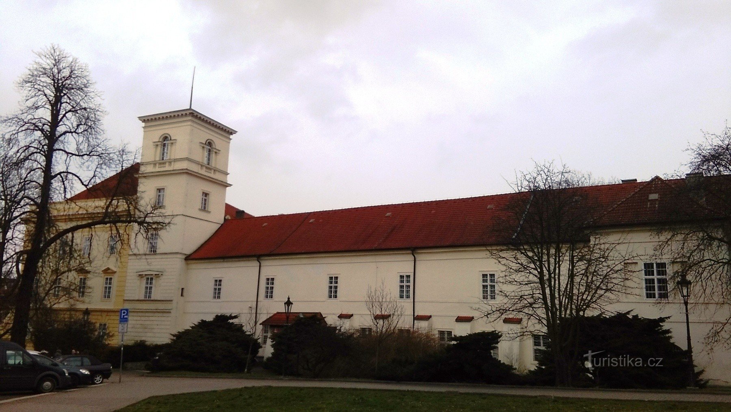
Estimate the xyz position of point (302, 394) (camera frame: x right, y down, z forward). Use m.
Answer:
(-1.77, 5.32, 17.33)

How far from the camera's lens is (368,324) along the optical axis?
33.8 metres

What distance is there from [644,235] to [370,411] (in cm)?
1819

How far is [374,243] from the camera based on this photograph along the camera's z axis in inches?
1406

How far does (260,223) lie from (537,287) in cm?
2409

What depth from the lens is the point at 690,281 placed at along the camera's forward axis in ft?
71.1

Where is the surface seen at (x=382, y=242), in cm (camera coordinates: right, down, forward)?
(100, 209, 3541)

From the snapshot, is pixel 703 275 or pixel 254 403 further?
pixel 703 275

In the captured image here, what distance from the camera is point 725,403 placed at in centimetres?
1491

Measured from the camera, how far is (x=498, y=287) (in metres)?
30.9

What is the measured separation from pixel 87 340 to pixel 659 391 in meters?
30.5

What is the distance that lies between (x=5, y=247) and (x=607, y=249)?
23.2 meters

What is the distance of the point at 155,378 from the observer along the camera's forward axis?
2655 centimetres

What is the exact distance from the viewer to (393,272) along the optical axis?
3422 centimetres

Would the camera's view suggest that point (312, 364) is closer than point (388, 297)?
Yes

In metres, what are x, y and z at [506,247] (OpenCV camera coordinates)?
(6.12, 1.79, 26.69)

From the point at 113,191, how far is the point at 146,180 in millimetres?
19335

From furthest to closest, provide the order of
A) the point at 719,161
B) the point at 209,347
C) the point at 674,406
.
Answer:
the point at 209,347 → the point at 719,161 → the point at 674,406

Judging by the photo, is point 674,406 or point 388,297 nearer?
point 674,406

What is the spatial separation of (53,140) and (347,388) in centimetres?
1572

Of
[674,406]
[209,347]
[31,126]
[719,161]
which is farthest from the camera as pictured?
[209,347]

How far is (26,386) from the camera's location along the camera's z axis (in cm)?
1922

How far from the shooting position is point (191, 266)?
42281 millimetres
